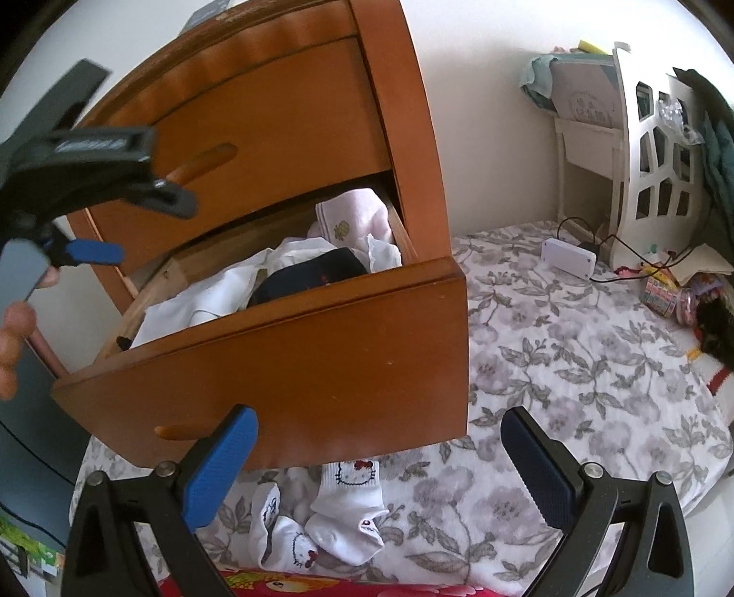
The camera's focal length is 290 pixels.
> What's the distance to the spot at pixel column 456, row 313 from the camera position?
125 mm.
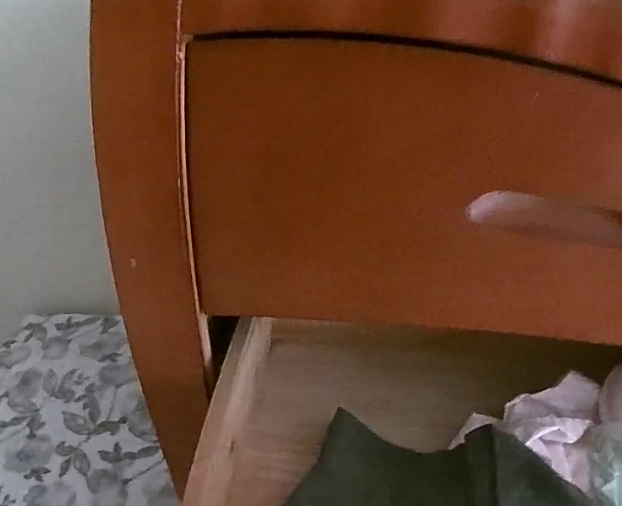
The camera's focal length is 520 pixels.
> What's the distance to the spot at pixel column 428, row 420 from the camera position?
346 mm.
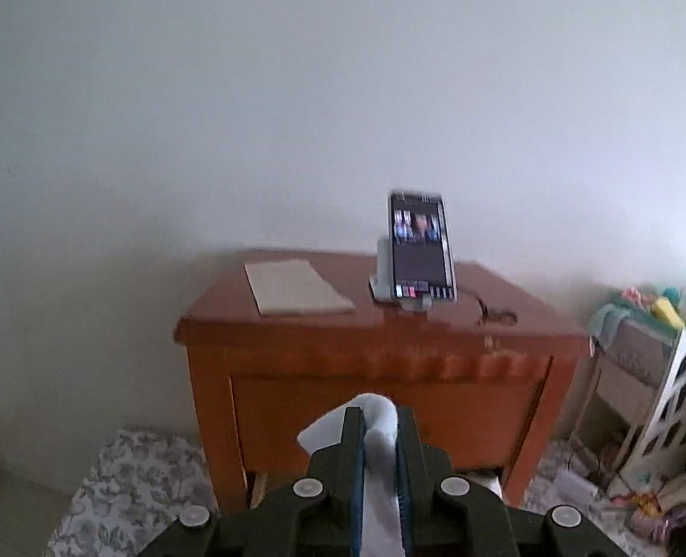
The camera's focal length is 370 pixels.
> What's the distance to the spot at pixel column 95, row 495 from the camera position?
567 mm.
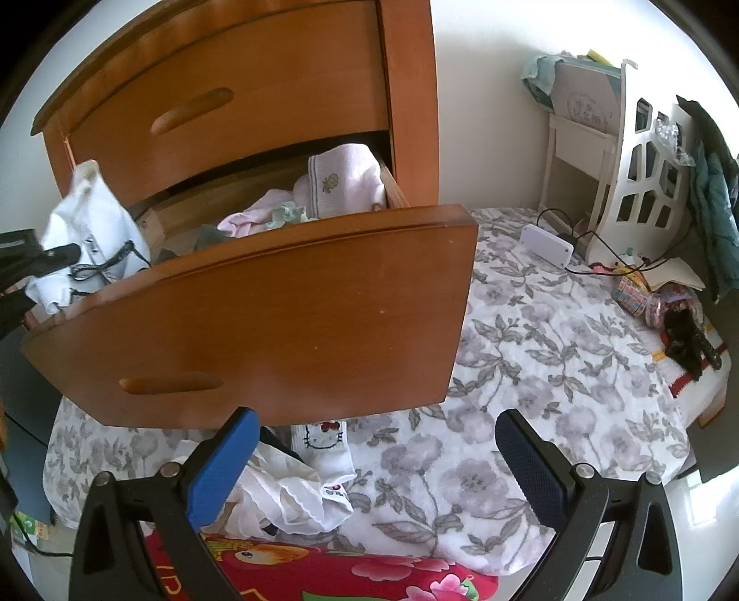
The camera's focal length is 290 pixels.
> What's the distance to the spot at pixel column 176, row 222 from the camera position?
352 mm.
